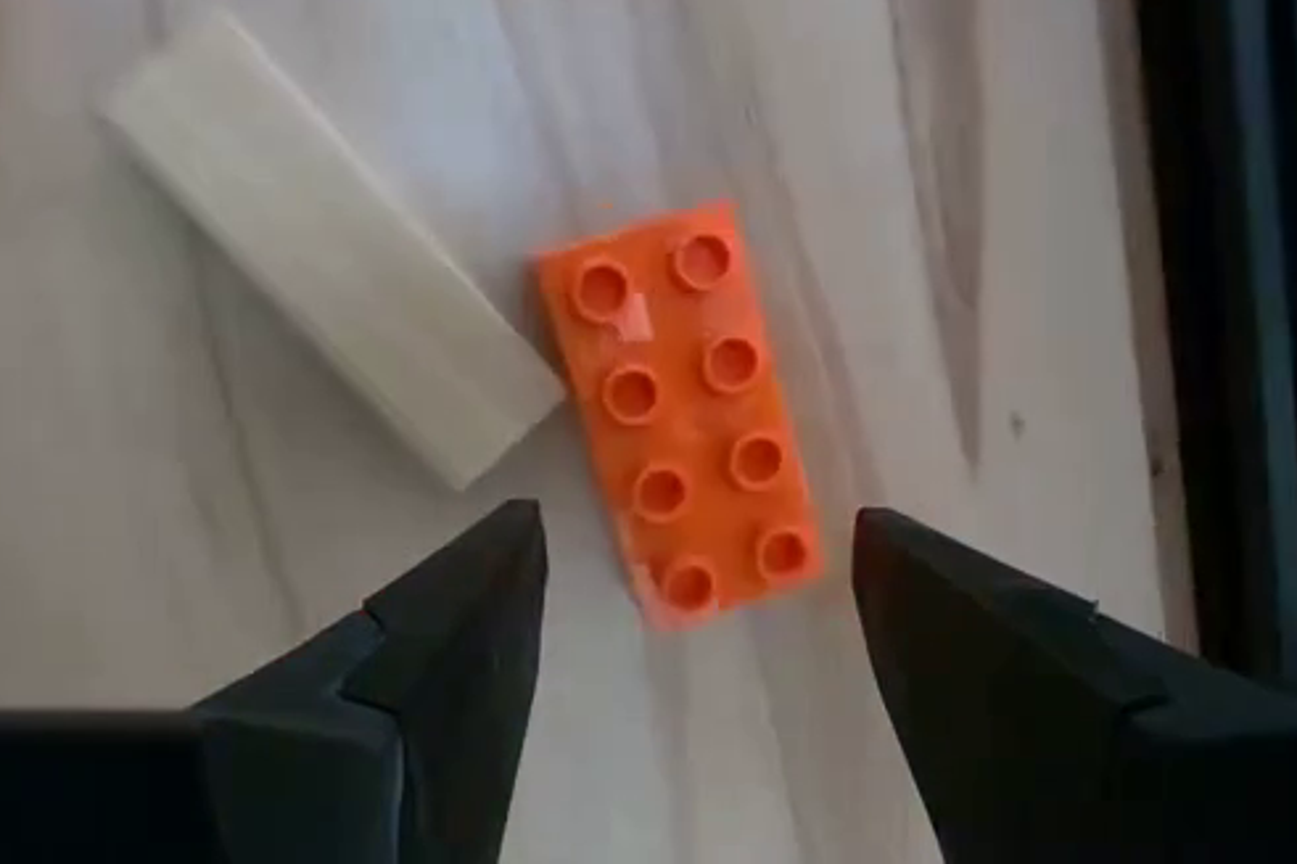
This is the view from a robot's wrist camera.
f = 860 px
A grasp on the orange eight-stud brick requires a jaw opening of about 3.2 cm.
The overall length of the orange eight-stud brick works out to 6.3 cm.
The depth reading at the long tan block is 13.4 cm.
